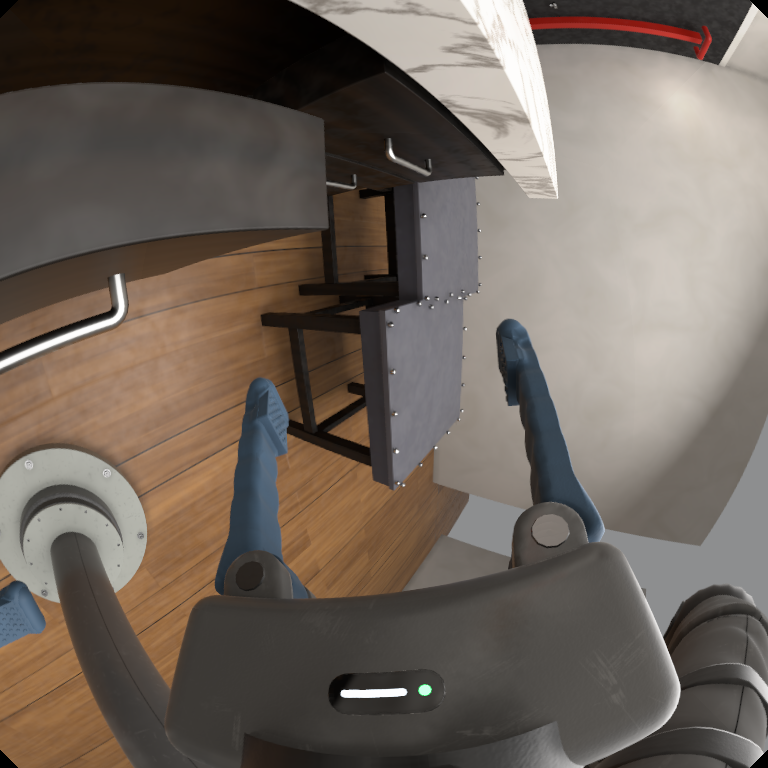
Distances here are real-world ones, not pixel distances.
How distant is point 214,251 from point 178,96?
13.8cm

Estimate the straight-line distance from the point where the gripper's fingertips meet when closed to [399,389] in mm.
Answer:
694

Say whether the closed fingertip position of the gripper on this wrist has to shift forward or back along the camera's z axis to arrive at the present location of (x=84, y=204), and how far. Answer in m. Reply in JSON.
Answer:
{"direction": "back", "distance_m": 0.108}

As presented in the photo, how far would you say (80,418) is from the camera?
588mm

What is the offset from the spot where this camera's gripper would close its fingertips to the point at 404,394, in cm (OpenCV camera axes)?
(5.7, 3.6, 72.2)

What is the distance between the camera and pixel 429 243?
87.7cm

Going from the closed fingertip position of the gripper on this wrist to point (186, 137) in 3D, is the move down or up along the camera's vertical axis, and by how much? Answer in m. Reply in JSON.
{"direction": "up", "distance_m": 0.104}

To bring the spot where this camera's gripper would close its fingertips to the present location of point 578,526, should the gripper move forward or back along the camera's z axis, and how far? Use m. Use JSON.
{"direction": "back", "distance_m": 0.117}

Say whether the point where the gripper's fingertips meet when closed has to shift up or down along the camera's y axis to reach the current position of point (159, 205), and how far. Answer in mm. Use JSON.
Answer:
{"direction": "up", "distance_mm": 68}

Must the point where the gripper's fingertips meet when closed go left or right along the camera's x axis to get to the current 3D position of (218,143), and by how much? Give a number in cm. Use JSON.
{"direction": "left", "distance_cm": 8.0}

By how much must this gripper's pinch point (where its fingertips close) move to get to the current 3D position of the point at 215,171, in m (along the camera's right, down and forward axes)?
(-0.080, -0.093, -0.064)

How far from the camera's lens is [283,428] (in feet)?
0.546

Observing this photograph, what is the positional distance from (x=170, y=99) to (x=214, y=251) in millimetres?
139

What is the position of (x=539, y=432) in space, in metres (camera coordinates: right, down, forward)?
(0.051, 0.016, 0.095)

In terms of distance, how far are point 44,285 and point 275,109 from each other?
0.161 metres

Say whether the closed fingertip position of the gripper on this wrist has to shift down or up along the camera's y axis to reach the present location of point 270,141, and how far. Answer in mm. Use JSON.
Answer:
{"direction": "up", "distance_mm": 125}

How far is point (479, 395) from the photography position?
234.8 centimetres

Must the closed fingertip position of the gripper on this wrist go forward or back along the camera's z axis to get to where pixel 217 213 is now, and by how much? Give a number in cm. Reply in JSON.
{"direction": "back", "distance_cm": 5.6}

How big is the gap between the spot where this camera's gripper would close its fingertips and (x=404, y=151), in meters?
0.435

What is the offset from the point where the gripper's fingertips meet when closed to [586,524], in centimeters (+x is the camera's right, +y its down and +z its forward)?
(4.9, 4.2, -11.4)
